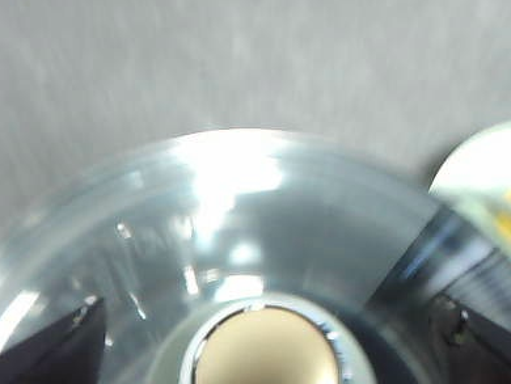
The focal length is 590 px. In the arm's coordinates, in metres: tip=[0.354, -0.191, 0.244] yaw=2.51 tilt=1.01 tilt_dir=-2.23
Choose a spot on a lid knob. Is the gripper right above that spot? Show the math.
Lid knob: at (267, 382)
Spot straight below the gripper: (265, 370)
Gap right in the picture ≈ 0.001 m
Gap up in the picture ≈ -0.003 m
Picture right, in the arm's axes = (cos(yaw), sin(yaw)) = (cos(2.51), sin(2.51)) = (-0.807, 0.590)
Picture up, in the arm's axes = (-sin(yaw), cos(yaw)) = (-0.590, -0.807)
Move = gap right · picture right + gap up · picture up = 0.001 · (-0.807, 0.590) + (-0.003) · (-0.590, -0.807) = (0.001, 0.003) m
Target = tip + move = (0.354, -0.191) + (0.001, 0.003) = (0.355, -0.188) m
Distance to move = √(0.001² + 0.003²) = 0.003 m
Lined up (within 0.02 m)? 0.003 < 0.02, so yes
